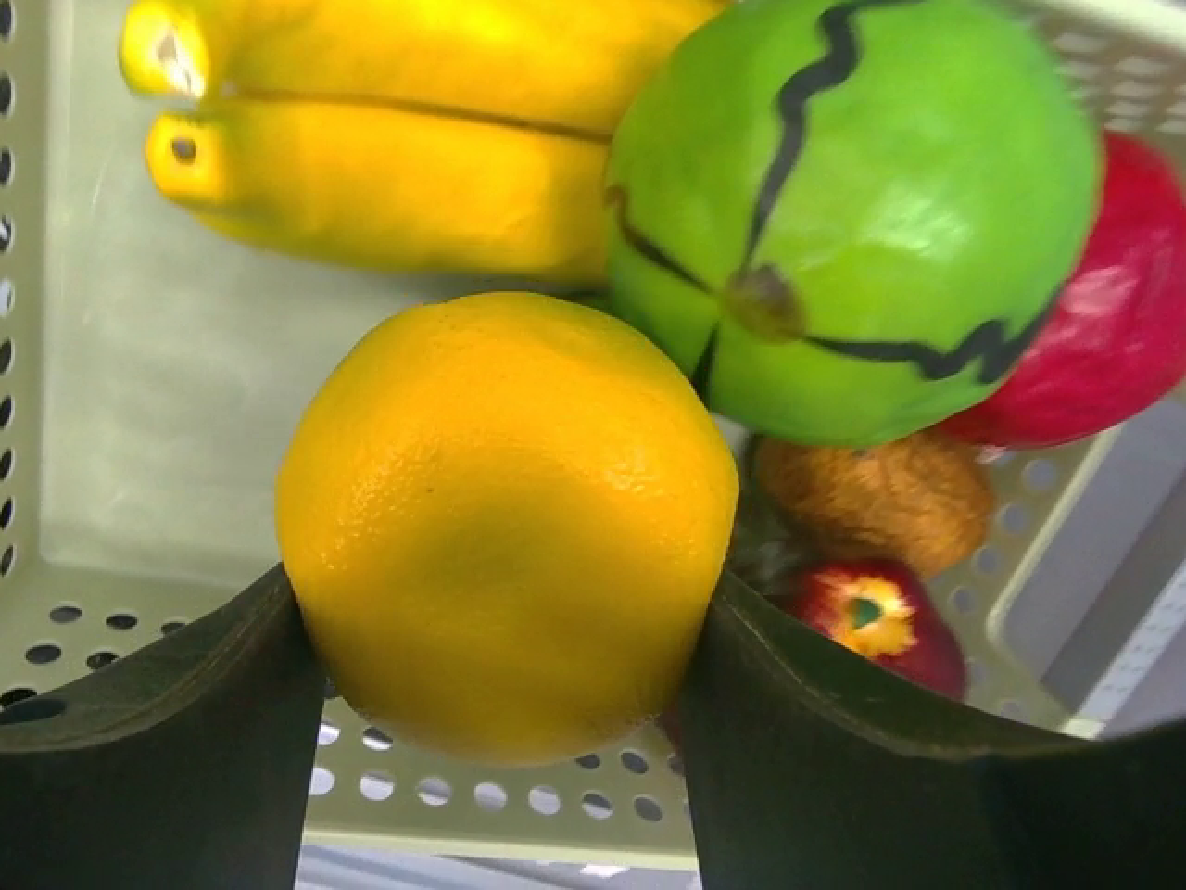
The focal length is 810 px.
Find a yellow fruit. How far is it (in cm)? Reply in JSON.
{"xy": [508, 483], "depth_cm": 10.2}
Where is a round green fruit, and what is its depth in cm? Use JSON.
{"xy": [853, 180], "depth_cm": 10.6}
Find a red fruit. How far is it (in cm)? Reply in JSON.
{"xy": [1114, 351], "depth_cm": 16.3}
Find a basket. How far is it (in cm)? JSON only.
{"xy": [71, 529], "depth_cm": 23.1}
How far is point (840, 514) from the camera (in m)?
0.209
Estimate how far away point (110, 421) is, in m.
0.222
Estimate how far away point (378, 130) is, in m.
0.146
